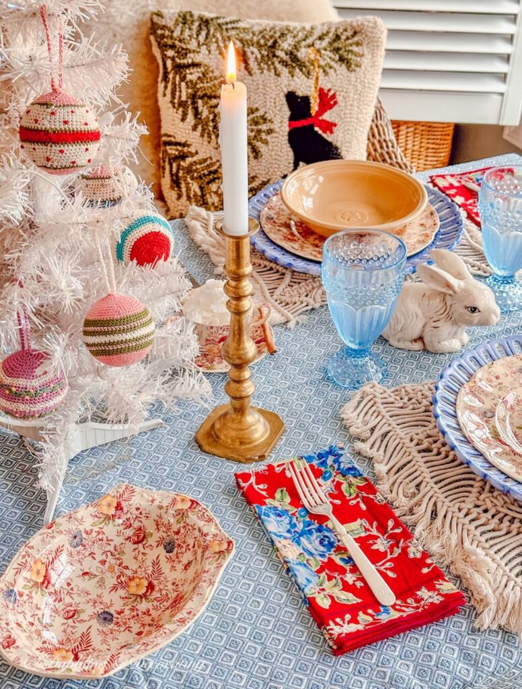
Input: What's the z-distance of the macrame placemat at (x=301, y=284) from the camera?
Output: From the viewpoint of this photo, the macrame placemat at (x=301, y=284) is 1.43 m away.
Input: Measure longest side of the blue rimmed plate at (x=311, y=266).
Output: End to end, the blue rimmed plate at (x=311, y=266) spans about 0.28 m.
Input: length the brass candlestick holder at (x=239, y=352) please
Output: The real-world length of the brass candlestick holder at (x=239, y=352) comes to approximately 0.26 m.
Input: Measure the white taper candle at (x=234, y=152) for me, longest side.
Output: Based on the photo, the length of the white taper candle at (x=234, y=152) is estimated at 0.18 m.
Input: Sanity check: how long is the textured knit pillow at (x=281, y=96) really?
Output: Physically, the textured knit pillow at (x=281, y=96) is about 0.36 m in length.
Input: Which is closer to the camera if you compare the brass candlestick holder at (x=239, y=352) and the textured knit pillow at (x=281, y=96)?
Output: Of the brass candlestick holder at (x=239, y=352) and the textured knit pillow at (x=281, y=96), the one in front from the camera's view is the brass candlestick holder.
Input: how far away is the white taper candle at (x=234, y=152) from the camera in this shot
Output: The camera sees the white taper candle at (x=234, y=152) at a depth of 1.06 m.
